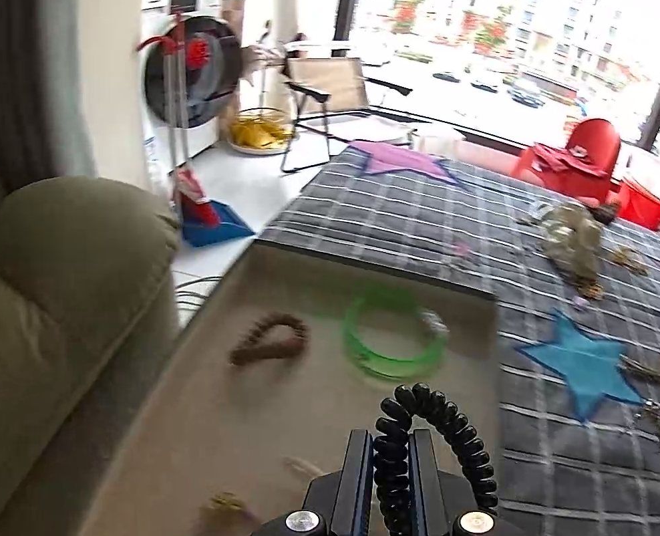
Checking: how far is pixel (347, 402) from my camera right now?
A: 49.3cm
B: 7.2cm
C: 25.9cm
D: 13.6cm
C

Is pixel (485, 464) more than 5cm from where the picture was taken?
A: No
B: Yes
B

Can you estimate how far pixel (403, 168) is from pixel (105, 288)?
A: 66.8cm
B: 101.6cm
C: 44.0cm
C

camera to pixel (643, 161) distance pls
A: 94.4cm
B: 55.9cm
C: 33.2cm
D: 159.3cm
D

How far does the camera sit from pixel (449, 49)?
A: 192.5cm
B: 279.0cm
A

